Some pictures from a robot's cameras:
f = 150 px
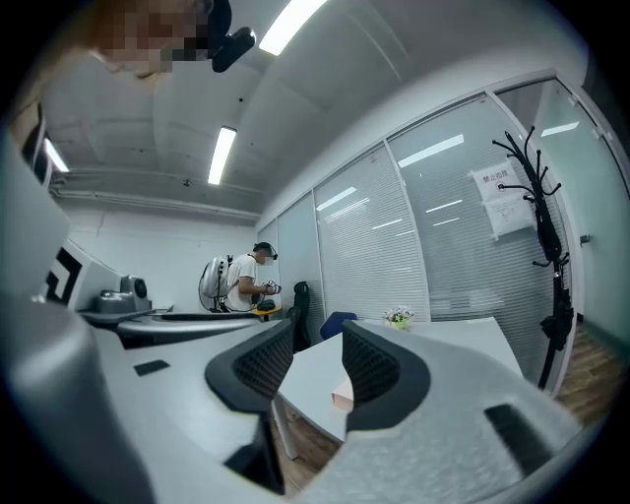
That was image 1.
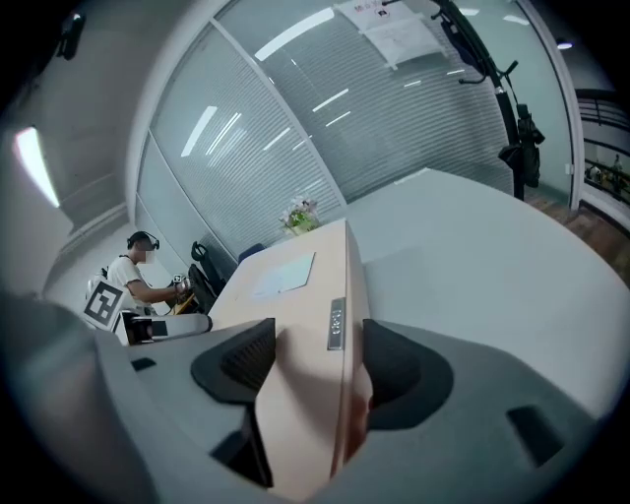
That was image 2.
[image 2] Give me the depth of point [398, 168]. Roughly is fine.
0.6m
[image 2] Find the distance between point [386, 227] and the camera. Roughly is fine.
0.4m
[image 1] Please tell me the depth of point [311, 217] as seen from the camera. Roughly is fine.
2.0m
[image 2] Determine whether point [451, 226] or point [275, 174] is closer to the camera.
point [451, 226]
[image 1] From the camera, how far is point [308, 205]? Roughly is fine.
2.1m
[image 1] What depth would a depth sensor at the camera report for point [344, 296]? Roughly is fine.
1.5m
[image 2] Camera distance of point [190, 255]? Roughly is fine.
1.5m
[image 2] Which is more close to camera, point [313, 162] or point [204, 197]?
point [313, 162]
